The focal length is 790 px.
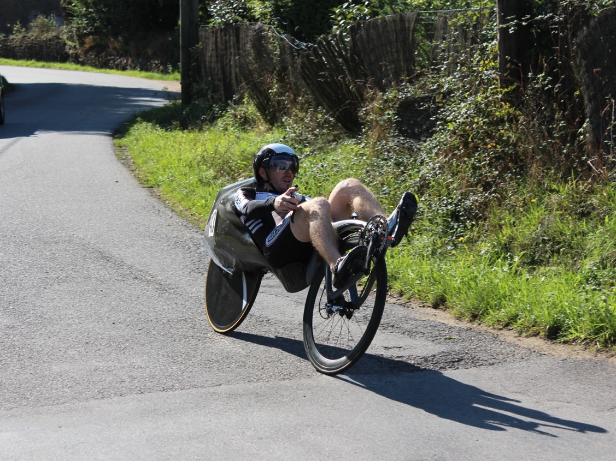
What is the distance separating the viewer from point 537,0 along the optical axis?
7.96 m

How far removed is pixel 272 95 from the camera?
14.8 metres

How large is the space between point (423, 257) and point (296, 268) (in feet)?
7.94

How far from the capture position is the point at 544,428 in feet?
12.7

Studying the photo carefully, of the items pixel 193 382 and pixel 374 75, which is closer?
pixel 193 382

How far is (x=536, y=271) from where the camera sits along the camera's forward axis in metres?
6.50

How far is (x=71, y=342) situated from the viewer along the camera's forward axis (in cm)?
524

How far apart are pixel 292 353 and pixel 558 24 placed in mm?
4653

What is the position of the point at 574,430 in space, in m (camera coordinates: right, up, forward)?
(1.31, -0.99, 3.84)

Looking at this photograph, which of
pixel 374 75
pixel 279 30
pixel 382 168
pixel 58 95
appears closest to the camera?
pixel 382 168

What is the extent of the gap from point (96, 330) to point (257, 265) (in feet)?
4.05

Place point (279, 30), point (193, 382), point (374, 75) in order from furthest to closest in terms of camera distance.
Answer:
point (279, 30), point (374, 75), point (193, 382)

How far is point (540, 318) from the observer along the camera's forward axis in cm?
548

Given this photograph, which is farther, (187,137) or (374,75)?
(187,137)

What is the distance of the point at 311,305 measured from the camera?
4847mm

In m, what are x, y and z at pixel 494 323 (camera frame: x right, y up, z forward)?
(1.36, -0.67, 5.68)

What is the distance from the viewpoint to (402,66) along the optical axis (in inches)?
424

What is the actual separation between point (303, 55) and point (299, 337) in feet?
26.6

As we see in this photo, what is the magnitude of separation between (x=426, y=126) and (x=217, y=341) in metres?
5.06

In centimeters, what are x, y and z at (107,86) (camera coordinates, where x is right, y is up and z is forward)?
(-784, 564, 3081)

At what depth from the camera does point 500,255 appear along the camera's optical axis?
22.5 feet

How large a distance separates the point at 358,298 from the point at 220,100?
13.6m

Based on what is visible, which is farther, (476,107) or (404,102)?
(404,102)
